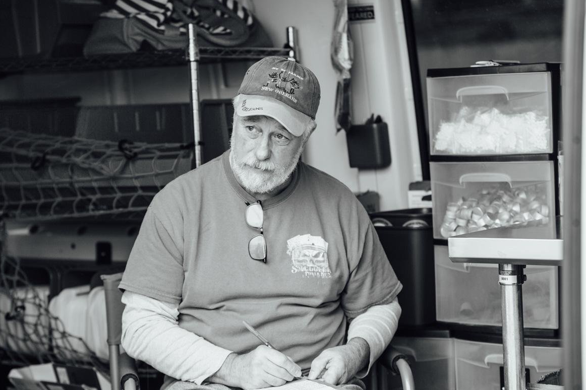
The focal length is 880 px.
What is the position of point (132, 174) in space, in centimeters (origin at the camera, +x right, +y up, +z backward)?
(-62, 8, -339)

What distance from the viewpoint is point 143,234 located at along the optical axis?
2476 mm

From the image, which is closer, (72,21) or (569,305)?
(569,305)

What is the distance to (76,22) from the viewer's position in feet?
12.1

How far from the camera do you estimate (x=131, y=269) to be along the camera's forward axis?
2449 millimetres

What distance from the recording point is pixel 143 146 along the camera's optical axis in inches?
134

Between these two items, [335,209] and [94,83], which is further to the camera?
[94,83]

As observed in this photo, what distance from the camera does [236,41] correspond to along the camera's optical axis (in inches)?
139

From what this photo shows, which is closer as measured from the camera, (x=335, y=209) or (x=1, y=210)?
(x=335, y=209)

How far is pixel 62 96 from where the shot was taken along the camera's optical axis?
430cm

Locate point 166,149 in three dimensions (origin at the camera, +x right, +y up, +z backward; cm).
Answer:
(-49, 18, -342)

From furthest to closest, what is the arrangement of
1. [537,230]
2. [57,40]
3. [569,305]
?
[57,40] → [537,230] → [569,305]

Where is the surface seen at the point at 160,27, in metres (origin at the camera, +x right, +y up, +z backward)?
(-0.53, 0.67, -3.51)

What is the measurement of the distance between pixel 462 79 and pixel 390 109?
0.63 metres

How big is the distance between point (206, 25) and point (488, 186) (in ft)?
4.27

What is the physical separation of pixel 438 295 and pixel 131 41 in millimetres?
1544

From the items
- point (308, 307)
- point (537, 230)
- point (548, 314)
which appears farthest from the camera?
point (548, 314)

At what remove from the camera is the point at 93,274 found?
3932 millimetres

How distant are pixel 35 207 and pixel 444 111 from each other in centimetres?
173

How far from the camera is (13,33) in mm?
3647

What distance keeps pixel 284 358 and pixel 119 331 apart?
2.09 feet

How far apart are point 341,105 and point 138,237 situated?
138 cm

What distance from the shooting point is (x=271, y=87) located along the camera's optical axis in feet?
8.13
